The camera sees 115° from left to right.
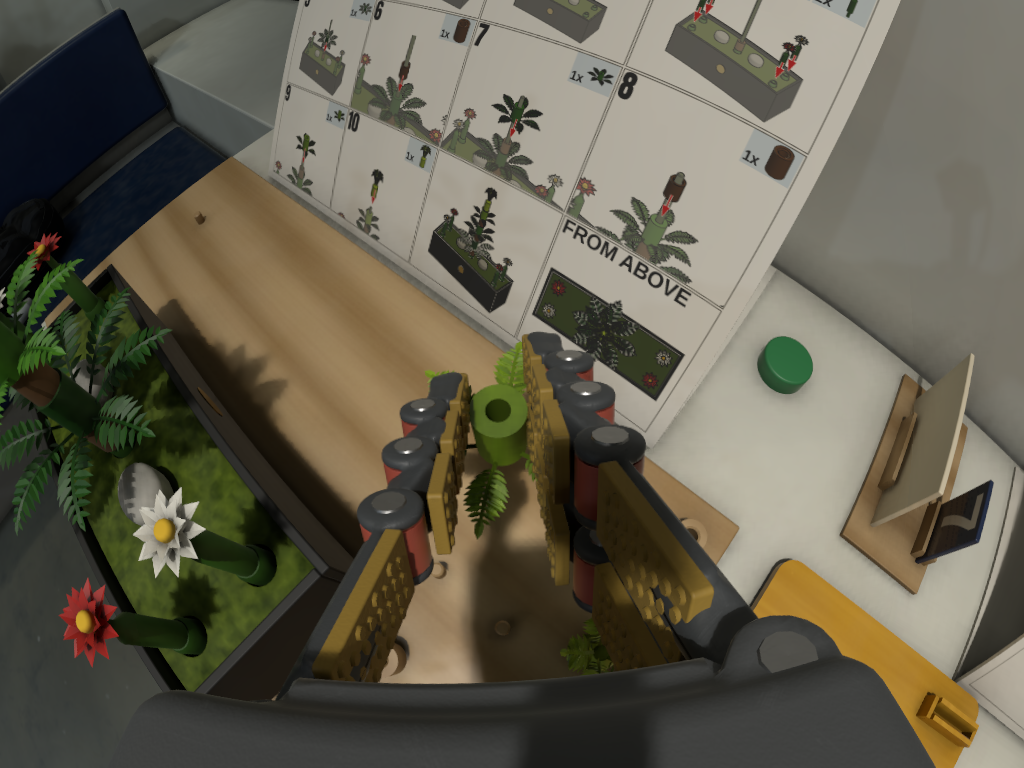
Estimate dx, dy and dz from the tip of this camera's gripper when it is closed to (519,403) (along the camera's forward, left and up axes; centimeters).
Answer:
(1.4, -0.7, 0.4)

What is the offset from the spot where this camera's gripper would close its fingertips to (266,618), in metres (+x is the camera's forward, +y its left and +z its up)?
(0.003, 0.092, -0.082)

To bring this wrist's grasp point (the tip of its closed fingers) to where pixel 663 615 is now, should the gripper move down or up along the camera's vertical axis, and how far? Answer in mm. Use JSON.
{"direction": "down", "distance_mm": 24}

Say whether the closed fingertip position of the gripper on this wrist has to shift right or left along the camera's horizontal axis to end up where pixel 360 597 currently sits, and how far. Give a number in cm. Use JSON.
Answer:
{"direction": "left", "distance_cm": 2.2}

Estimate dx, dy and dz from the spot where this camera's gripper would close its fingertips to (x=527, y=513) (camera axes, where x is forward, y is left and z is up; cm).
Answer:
(10.3, -1.3, -5.9)

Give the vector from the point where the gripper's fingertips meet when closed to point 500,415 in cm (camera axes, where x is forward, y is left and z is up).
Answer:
(2.8, 0.0, -0.1)

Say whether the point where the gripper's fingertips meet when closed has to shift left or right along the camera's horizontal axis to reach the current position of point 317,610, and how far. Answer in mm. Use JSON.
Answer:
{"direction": "left", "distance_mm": 80}

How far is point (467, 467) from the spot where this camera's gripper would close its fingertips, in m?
0.123

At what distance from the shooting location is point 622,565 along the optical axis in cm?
8.7

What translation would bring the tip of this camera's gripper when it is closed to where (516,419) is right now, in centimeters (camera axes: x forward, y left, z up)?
(1.1, -0.6, -0.2)

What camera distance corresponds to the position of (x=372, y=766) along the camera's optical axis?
0.037 metres

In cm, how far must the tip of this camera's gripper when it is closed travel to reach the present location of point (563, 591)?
13.1

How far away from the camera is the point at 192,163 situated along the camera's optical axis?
3.994ft

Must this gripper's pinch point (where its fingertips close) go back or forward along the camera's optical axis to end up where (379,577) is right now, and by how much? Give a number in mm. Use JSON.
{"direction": "back", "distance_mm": 81}

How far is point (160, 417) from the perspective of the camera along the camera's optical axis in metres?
0.220

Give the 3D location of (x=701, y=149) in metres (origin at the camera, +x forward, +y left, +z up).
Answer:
(0.215, -0.090, 0.112)

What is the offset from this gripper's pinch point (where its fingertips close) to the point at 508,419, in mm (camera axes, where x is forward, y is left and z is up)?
(11, -3, -2)

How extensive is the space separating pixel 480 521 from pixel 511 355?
0.230 ft

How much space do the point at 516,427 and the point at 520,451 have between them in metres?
0.023

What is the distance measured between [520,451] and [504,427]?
0.023m
